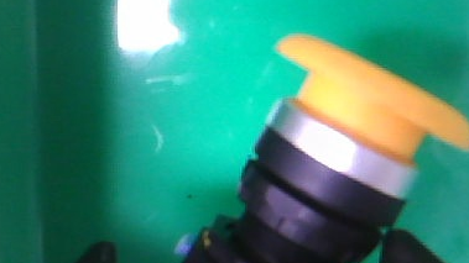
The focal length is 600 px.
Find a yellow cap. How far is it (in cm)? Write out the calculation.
Pixel: (376, 108)
Edges: (352, 137), (388, 70)
Span in the image = √((388 - 352)² + (137 - 70)²) = 76 px
Real span ≈ 1.3 cm
Depth = focal length · real span / span in the image = 600 · 1.3 / 76 = 10.3 cm
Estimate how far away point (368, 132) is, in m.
0.102
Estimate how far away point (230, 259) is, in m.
0.103
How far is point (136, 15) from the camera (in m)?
0.141
